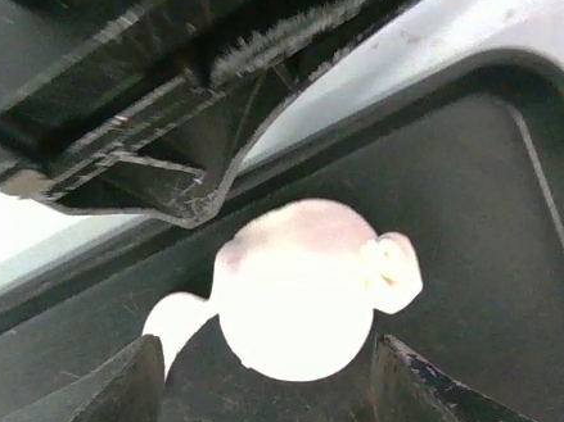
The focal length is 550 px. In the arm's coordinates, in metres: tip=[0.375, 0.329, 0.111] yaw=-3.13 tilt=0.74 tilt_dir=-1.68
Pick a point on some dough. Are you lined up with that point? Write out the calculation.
Dough: at (299, 281)
Where the gripper would land if lowered straight down: (246, 290)
Gap right in the picture ≈ 0.023 m
Gap up in the picture ≈ 0.004 m
Picture right, in the arm's axes = (cos(yaw), sin(yaw)) = (cos(-3.13), sin(-3.13)) = (-1.000, -0.012)
Picture up, in the arm's axes = (-sin(yaw), cos(yaw)) = (0.012, -1.000)
Move = gap right * picture right + gap up * picture up = 0.023 * (-1.000, -0.012) + 0.004 * (0.012, -1.000) = (-0.023, -0.004) m
Goal = tip + move = (0.375, 0.329) + (-0.023, -0.004) = (0.352, 0.325) m
Distance to move = sqrt((-0.023)^2 + (-0.004)^2) = 0.023 m
Lined up (within 0.02 m)? 0.023 >= 0.02, so no
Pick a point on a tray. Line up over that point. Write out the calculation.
Tray: at (518, 230)
Where the gripper would land if lowered straight down: (246, 290)
Gap right in the picture ≈ 0.123 m
Gap up in the picture ≈ 0.026 m
Picture right, in the arm's axes = (cos(yaw), sin(yaw)) = (cos(-3.13), sin(-3.13)) = (-1.000, -0.012)
Picture up, in the arm's axes = (-sin(yaw), cos(yaw)) = (0.012, -1.000)
Move = gap right * picture right + gap up * picture up = 0.123 * (-1.000, -0.012) + 0.026 * (0.012, -1.000) = (-0.123, -0.027) m
Goal = tip + move = (0.375, 0.329) + (-0.123, -0.027) = (0.252, 0.302) m
Distance to move = sqrt((-0.123)^2 + (-0.027)^2) = 0.126 m
Lined up already (within 0.02 m)? 0.126 >= 0.02, so no
